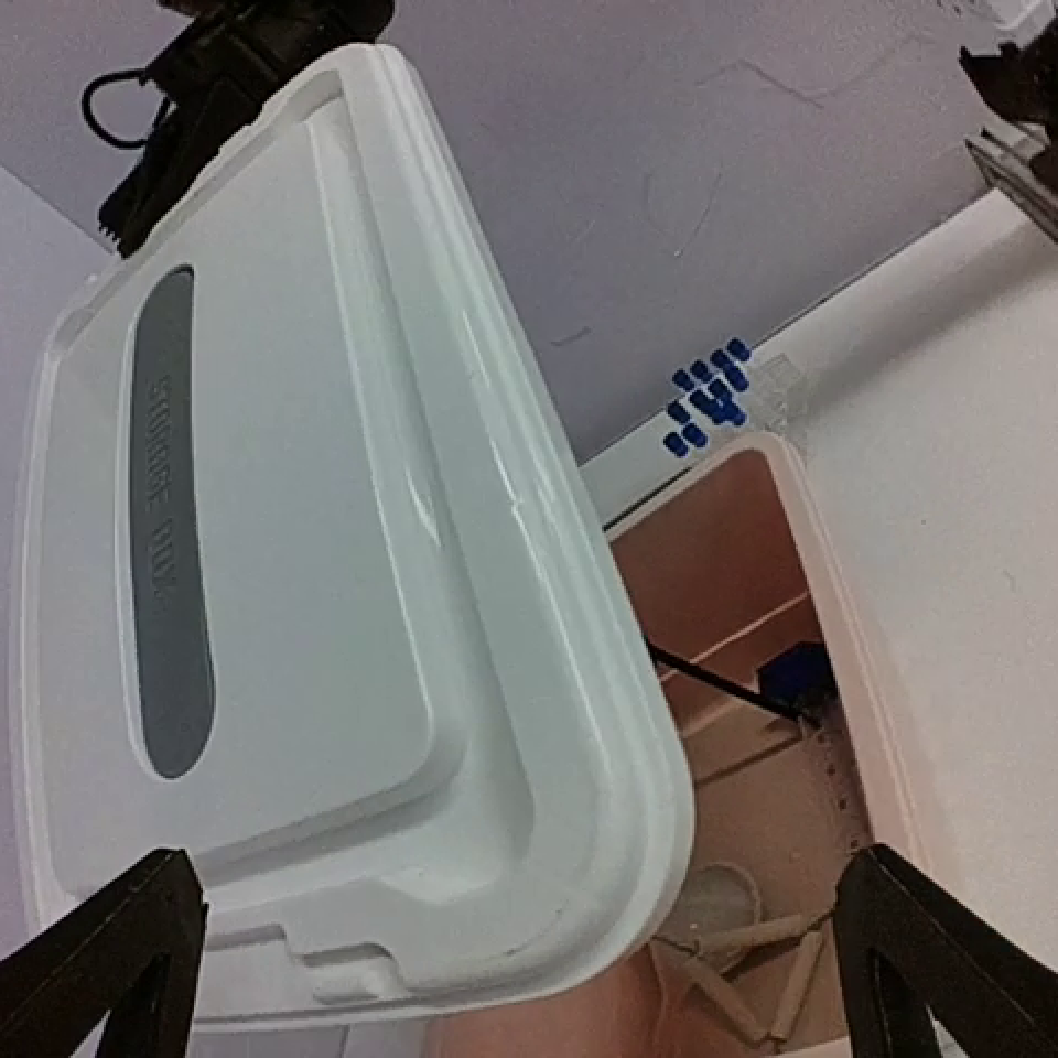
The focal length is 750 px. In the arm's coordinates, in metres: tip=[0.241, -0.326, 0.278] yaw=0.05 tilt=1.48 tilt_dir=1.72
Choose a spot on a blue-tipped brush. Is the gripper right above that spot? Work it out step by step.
Blue-tipped brush: at (799, 677)
Going straight down, the gripper lands at: (594, 933)
Error right in the picture ≈ -0.031 m, ignoring height (the point only appears right of the landing spot because of the viewpoint)
Error up in the picture ≈ 0.219 m
Picture right, in the arm's axes = (cos(yaw), sin(yaw)) = (cos(0.05), sin(0.05)) = (0.999, 0.050)
Picture up, in the arm's axes = (-sin(yaw), cos(yaw)) = (-0.050, 0.999)
Move = error right × picture right + error up × picture up = -0.031 × (0.999, 0.050) + 0.219 × (-0.050, 0.999) = (-0.042, 0.217) m
Target = tip + move = (0.241, -0.326) + (-0.042, 0.217) = (0.199, -0.109) m
Length of the move = √((-0.042)² + 0.217²) = 0.221 m
Lined up (within 0.02 m)? 0.221 ≥ 0.02, so no
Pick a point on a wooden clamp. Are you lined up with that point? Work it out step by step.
Wooden clamp: at (752, 959)
Going straight down, the gripper lands at: (594, 933)
Error right in the picture ≈ -0.117 m, ignoring height (the point only appears right of the landing spot because of the viewpoint)
Error up in the picture ≈ 0.102 m, ignoring height (the point only appears below the landing spot because of the viewpoint)
Picture right, in the arm's axes = (cos(yaw), sin(yaw)) = (cos(0.05), sin(0.05)) = (0.999, 0.050)
Picture up, in the arm's axes = (-sin(yaw), cos(yaw)) = (-0.050, 0.999)
Move = error right × picture right + error up × picture up = -0.117 × (0.999, 0.050) + 0.102 × (-0.050, 0.999) = (-0.122, 0.096) m
Target = tip + move = (0.241, -0.326) + (-0.122, 0.096) = (0.119, -0.230) m
Length of the move = √((-0.122)² + 0.096²) = 0.155 m
Lined up (within 0.02 m)? 0.155 ≥ 0.02, so no
